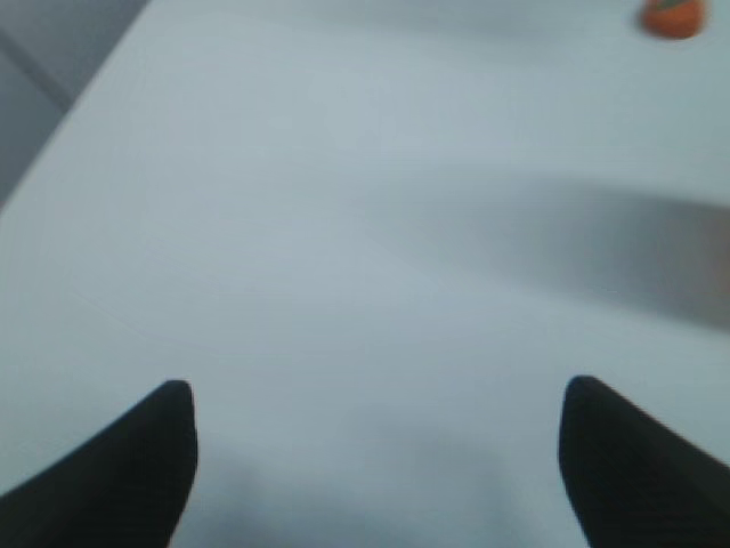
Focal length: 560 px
* **farther from lens, pixel [457, 321] or pixel [461, 18]:** pixel [461, 18]
* **relative depth pixel [391, 123] wrt pixel [437, 270]:** 56 millimeters
* **pixel [400, 22]–pixel [461, 18] distance:** 35 millimeters
* **pixel [691, 104] vs pixel [153, 151] farther:** pixel [153, 151]
* **pixel [400, 22] camera depth:** 332 millimeters
* **Distance (pixel [153, 151], pixel [437, 270]):** 175 millimeters
